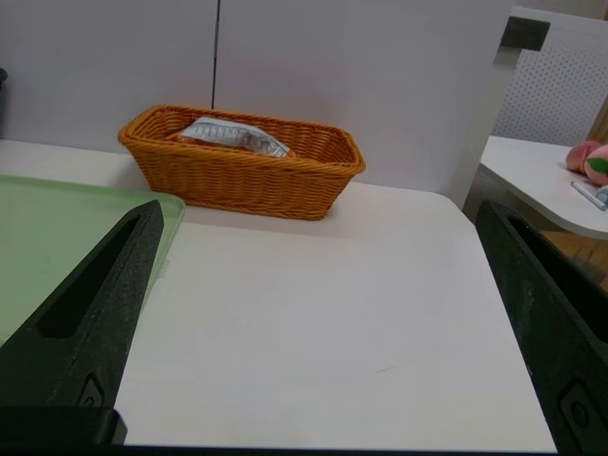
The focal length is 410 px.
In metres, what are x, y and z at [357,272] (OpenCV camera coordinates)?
(0.056, 0.048, 0.441)

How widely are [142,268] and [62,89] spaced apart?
61.7 centimetres

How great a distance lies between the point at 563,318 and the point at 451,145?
0.631 m

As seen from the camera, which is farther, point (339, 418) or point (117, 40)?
point (117, 40)

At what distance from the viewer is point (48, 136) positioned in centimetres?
61.6

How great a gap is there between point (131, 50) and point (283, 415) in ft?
1.734

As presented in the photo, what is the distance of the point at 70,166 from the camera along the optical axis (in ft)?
1.820

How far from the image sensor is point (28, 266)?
1.155 feet

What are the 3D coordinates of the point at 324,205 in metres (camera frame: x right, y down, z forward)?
(0.025, -0.028, 0.514)

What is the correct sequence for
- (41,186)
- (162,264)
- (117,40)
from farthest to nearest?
(117,40) → (41,186) → (162,264)

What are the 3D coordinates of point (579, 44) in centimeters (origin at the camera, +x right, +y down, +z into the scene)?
(91.6, -61.4, 141.4)

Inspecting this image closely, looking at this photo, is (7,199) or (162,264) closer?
(162,264)

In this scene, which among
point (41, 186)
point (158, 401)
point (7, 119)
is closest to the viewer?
point (158, 401)

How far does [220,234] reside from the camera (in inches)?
18.25

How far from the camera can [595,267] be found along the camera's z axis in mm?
1545

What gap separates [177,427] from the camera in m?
0.248

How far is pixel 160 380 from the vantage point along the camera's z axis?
27.6 centimetres

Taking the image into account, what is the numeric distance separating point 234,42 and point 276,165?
0.747 feet

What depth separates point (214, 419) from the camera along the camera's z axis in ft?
0.846

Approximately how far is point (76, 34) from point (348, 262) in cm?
48.5

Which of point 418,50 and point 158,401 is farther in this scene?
point 418,50

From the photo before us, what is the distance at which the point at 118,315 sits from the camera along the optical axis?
84 millimetres

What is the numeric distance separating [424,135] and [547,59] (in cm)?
109.0
